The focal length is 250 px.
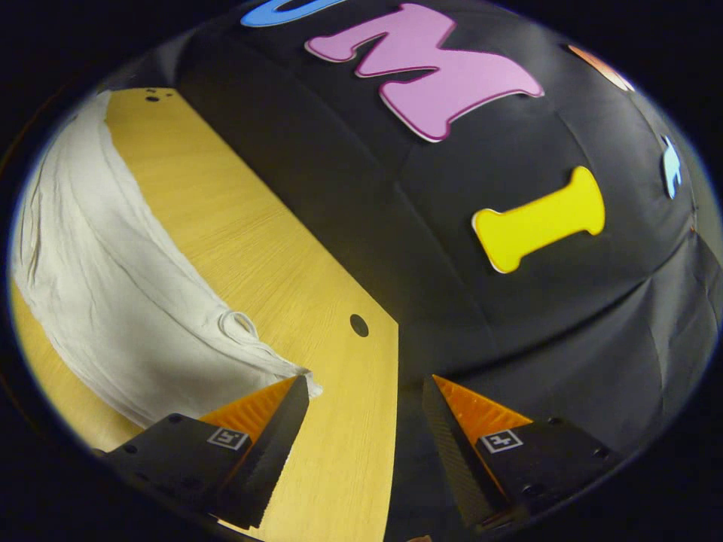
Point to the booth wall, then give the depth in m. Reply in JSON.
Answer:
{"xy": [556, 323], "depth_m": 0.435}

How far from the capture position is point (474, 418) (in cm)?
8.3

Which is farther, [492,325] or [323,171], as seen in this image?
[492,325]

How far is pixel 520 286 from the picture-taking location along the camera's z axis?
43.6cm

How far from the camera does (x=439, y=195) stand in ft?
1.243

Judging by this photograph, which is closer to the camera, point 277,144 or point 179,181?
point 179,181

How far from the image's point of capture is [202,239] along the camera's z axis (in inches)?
10.91

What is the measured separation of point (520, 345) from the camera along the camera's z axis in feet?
1.472

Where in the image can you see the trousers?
(105, 300)

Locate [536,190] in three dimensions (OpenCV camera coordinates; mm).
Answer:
(298, -159, 311)

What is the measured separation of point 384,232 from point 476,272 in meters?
0.210

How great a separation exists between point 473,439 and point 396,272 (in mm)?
460

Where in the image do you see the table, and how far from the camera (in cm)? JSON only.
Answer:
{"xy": [256, 249], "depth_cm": 35.2}

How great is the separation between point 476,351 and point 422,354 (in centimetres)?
13.4

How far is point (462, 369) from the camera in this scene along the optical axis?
1.586 ft

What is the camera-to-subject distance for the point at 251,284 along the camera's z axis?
304mm

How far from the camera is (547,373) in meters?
0.365

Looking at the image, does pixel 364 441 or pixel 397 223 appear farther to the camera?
pixel 397 223

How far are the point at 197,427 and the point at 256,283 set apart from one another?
0.887ft

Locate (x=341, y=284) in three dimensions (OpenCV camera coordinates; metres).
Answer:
(-0.041, 0.031, 0.492)
